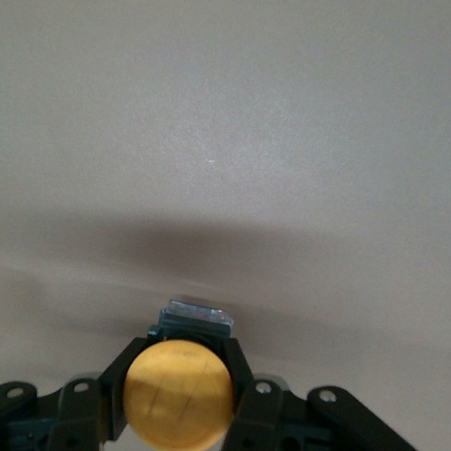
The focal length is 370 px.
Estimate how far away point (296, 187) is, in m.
0.22
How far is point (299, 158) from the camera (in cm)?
22.3
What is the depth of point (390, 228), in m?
0.23
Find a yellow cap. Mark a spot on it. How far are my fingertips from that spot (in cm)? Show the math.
Where the fingertips would meet: pixel (187, 359), depth ~ 16.4 cm
Yellow cap: pixel (178, 394), depth ~ 12.2 cm
Ahead = object depth - fingertip depth = 12.2 - 16.4 = -4.2 cm
Right of the fingertips ~ 0.0 cm
Down from the fingertips ~ -0.4 cm
Distance = sqrt(ahead**2 + right**2 + down**2) = sqrt((-4.2)**2 + 0.0**2 + (-0.4)**2) = 4.2 cm
